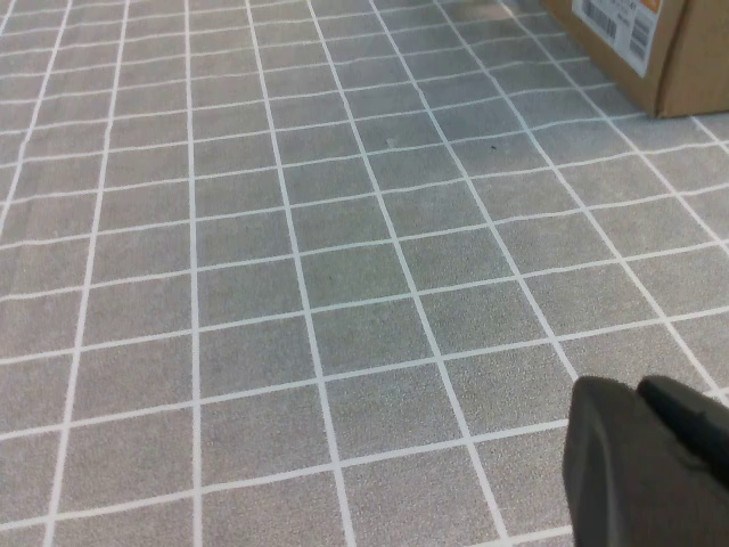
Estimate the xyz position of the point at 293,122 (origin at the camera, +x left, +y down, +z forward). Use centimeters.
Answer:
(4.1, -10.1, 42.0)

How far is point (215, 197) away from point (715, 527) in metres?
0.330

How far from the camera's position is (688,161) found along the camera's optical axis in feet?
1.218

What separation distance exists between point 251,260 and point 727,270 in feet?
0.708

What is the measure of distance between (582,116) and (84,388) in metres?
0.308

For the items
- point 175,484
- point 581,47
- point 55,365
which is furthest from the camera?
point 581,47

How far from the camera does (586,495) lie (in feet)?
0.342

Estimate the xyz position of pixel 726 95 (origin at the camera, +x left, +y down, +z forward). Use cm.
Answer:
(-20.4, -10.9, 39.0)

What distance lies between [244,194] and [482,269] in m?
0.135

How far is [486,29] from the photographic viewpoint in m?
0.502

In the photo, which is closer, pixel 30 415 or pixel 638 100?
pixel 30 415

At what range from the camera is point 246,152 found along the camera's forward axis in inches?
15.70

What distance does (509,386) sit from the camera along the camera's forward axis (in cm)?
26.8

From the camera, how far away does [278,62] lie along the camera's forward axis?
47.9cm

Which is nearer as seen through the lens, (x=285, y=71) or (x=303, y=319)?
(x=303, y=319)

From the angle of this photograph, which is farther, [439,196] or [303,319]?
[439,196]

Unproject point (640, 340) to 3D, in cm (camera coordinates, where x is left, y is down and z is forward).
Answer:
(-11.3, 2.1, 28.2)

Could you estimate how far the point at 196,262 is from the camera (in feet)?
1.082

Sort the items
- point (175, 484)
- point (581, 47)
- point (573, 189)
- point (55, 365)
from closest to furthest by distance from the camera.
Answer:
point (175, 484)
point (55, 365)
point (573, 189)
point (581, 47)

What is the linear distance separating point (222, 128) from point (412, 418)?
0.786 ft

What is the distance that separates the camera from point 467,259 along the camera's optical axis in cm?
32.2

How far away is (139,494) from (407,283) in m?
0.142

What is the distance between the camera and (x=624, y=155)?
377 mm
